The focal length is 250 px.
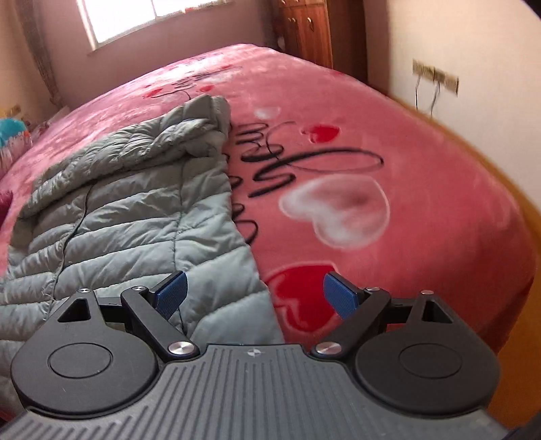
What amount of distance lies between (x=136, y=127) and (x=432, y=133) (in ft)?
1.815

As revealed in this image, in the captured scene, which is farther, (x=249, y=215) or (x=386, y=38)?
(x=386, y=38)

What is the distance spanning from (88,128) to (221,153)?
0.756 m

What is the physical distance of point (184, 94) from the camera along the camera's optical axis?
27.24 inches

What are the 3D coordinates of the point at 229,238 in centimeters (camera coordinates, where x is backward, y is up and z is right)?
(-23.5, -1.5, -3.5)

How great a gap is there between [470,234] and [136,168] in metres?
0.466

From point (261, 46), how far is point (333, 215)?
9.247ft

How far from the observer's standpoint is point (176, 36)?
195.4cm

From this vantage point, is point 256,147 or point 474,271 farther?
point 256,147

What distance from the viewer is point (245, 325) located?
177 millimetres

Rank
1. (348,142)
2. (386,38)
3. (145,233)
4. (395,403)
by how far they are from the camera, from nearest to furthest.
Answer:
(395,403) → (145,233) → (348,142) → (386,38)

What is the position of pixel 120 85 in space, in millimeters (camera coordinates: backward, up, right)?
(-2072, 1484, -1579)

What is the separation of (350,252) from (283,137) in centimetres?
23.5

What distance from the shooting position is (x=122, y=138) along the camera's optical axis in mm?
412

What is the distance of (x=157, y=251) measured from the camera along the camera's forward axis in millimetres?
232

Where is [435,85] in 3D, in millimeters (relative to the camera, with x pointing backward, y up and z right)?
(-1003, 763, 938)

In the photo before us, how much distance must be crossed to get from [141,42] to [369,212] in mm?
2829

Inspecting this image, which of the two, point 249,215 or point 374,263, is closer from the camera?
point 374,263

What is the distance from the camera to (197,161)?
1.106 ft

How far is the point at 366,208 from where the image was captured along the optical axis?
0.817 ft

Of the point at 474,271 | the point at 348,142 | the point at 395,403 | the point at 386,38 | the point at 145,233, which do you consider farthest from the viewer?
the point at 386,38

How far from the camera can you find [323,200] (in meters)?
0.268

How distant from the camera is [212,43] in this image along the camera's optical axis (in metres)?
2.133
